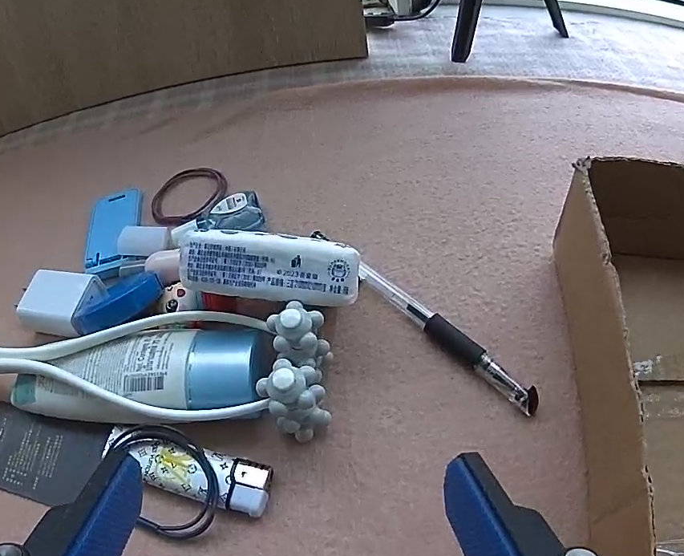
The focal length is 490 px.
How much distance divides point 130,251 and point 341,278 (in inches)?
5.74

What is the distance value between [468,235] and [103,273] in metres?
0.219

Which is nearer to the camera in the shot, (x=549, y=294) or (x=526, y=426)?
(x=526, y=426)

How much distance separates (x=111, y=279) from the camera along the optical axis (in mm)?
279

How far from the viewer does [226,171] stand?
1.078 feet

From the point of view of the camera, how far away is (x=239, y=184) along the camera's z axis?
1.044 feet

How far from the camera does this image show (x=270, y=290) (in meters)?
0.207

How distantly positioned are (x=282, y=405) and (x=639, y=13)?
23.97 inches

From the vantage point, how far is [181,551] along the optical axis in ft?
0.594

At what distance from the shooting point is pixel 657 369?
0.205 meters

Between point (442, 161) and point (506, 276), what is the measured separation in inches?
3.84

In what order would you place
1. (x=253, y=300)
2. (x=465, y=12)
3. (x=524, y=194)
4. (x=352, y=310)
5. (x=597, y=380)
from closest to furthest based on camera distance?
(x=597, y=380)
(x=253, y=300)
(x=352, y=310)
(x=524, y=194)
(x=465, y=12)

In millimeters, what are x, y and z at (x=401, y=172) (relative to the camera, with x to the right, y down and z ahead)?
(38, -67, 309)

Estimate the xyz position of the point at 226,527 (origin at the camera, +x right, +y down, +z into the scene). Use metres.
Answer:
(-0.048, 0.106, 0.187)

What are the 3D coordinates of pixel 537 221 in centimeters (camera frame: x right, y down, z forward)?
(11.6, -3.5, 27.6)

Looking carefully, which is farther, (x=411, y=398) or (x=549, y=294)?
(x=549, y=294)

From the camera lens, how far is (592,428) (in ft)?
0.596

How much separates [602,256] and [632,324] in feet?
0.242

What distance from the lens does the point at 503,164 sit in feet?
1.007

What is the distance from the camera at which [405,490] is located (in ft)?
0.631

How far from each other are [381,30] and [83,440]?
0.441 metres

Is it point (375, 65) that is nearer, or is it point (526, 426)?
point (526, 426)

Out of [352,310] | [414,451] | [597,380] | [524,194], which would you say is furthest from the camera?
[524,194]
